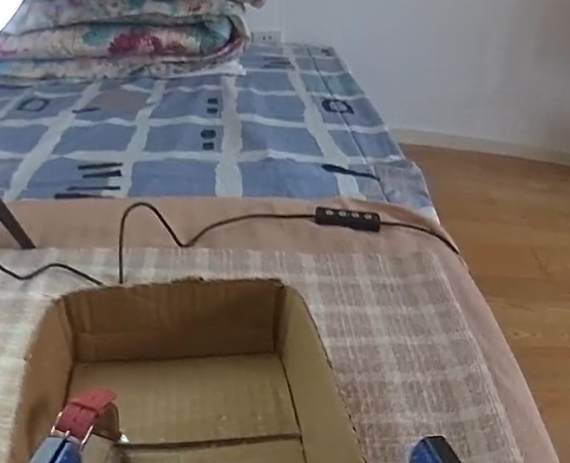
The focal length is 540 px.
How far does the camera sit from the point at (93, 191)? -> 62.8 cm
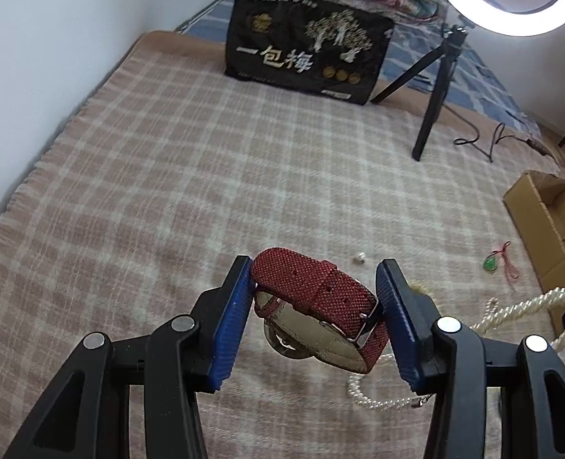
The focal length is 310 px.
How far does the camera sit from the point at (394, 159)? -> 38.6 cm
